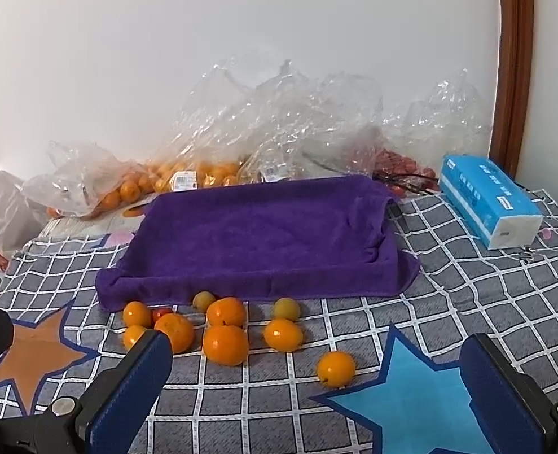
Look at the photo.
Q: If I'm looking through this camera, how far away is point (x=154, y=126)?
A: 64 centimeters
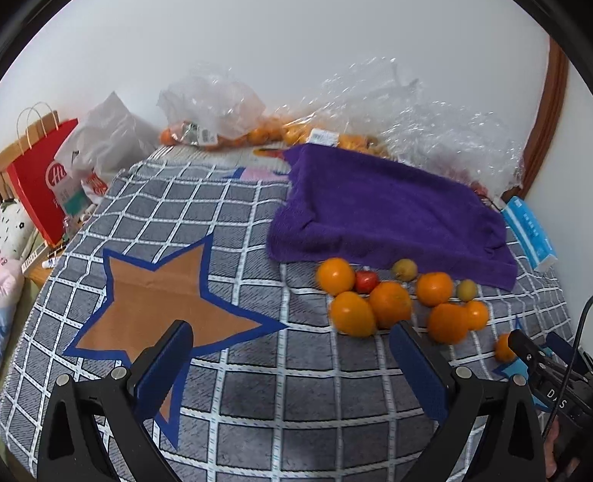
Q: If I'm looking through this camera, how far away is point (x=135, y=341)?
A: 14 centimeters
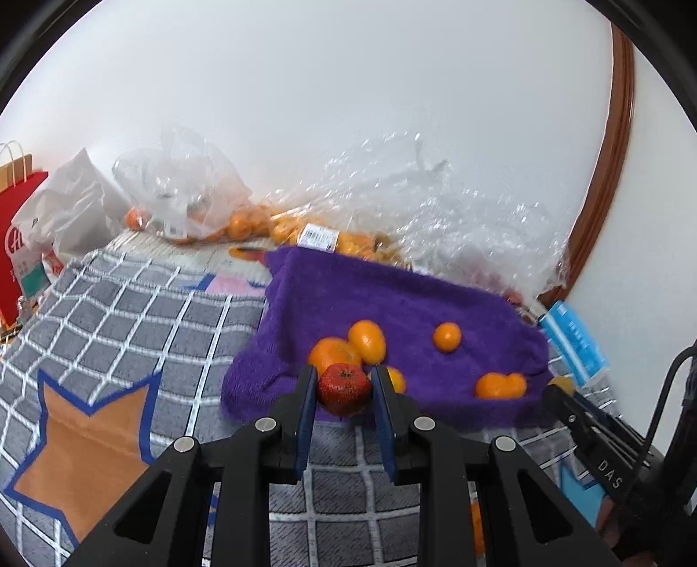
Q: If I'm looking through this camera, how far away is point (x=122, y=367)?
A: 15 centimeters
